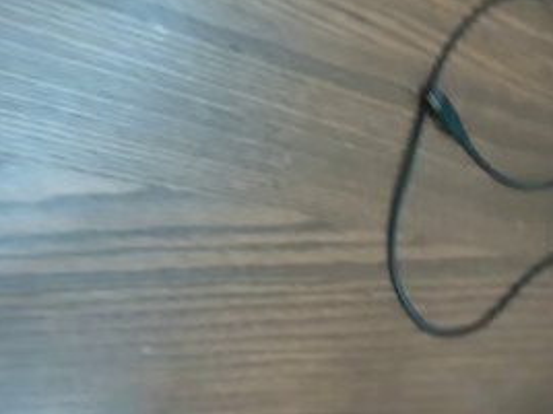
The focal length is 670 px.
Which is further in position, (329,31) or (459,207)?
(459,207)

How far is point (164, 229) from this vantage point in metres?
0.346

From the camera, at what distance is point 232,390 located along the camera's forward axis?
371mm

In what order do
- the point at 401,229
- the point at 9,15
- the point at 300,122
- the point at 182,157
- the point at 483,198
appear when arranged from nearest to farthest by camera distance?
the point at 9,15, the point at 182,157, the point at 300,122, the point at 401,229, the point at 483,198

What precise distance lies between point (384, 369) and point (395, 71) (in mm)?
185

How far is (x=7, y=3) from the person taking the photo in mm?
303

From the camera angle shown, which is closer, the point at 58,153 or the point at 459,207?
the point at 58,153

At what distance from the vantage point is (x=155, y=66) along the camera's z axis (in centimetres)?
33.7

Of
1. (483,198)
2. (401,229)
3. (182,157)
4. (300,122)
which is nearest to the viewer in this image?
(182,157)

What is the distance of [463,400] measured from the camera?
45.4cm

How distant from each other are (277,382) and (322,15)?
0.211 m

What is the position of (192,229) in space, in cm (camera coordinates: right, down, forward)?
(-4.3, 1.1, 35.4)

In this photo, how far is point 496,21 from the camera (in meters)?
0.449

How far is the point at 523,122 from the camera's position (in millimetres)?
466

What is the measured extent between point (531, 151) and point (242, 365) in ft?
0.840

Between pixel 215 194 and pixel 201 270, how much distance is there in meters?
0.041

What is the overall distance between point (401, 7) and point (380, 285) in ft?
0.568

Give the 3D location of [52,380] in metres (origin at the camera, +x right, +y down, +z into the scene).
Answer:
(-0.106, 0.081, 0.326)

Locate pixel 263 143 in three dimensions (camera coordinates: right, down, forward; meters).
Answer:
(-0.007, -0.036, 0.369)

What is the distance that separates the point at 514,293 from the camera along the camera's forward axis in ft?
1.544

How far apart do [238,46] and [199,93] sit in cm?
3.5

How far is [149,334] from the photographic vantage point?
0.347m
